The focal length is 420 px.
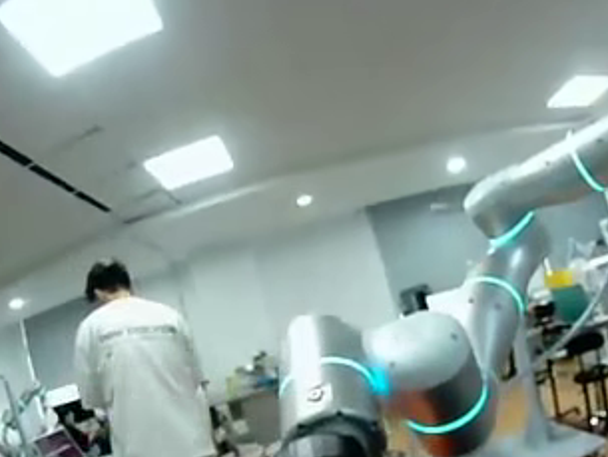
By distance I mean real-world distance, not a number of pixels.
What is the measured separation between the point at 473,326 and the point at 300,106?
268.2cm

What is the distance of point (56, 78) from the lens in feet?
5.888

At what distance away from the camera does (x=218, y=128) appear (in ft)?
9.557

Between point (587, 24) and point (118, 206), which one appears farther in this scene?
point (118, 206)

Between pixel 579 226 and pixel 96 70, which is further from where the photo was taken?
pixel 579 226

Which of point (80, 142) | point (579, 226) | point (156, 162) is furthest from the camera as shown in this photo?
point (579, 226)

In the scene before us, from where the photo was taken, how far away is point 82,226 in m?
3.554

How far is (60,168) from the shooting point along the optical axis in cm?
255.5

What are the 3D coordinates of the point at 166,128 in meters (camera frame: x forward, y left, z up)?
(2.680, 0.899, 0.695)

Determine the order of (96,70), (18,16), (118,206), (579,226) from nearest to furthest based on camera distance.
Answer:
(18,16) < (96,70) < (118,206) < (579,226)

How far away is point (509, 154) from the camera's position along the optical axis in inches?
191.35

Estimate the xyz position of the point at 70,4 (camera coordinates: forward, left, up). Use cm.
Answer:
(135.6, 91.2, 96.3)

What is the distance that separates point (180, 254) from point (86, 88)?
3.339 meters

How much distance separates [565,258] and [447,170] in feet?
6.581

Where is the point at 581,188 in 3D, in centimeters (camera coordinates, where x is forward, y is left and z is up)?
(50.4, -38.3, 7.7)

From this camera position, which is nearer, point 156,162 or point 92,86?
point 92,86

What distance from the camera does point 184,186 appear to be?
364.2cm

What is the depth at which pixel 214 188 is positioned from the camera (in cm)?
389.1

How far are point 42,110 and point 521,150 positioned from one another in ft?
16.347

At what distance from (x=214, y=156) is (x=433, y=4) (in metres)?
1.941

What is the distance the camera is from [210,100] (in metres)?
2.559

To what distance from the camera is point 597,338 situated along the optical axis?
230.8cm

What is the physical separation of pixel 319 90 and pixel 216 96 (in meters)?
0.722
